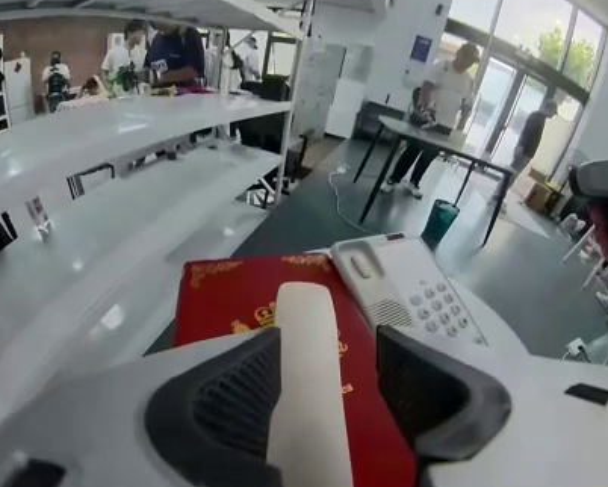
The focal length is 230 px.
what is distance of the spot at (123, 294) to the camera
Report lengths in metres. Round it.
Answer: I'd say 1.04 metres.
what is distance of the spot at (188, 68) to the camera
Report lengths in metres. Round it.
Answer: I'd say 1.16 metres.
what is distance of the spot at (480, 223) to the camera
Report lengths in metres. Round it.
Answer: I'd say 2.15 metres.
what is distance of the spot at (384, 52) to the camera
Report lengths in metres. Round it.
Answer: I'd say 3.05 metres.
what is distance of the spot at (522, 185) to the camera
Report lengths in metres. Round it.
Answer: I'd say 3.28 metres.
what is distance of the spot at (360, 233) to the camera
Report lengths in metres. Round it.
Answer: I'd say 1.61 metres.
